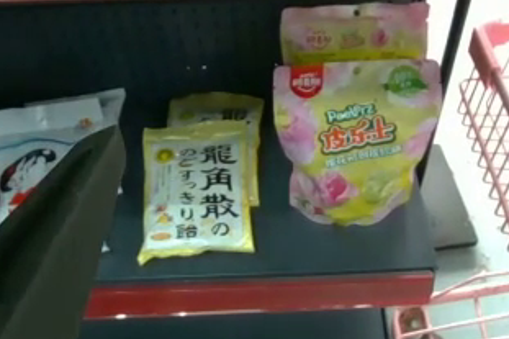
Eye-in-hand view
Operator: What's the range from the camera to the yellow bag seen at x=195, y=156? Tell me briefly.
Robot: The depth of the yellow bag seen at x=195, y=156 is 66.5 centimeters.
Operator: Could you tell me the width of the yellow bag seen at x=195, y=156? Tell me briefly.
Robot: The breadth of the yellow bag seen at x=195, y=156 is about 12.1 centimeters.
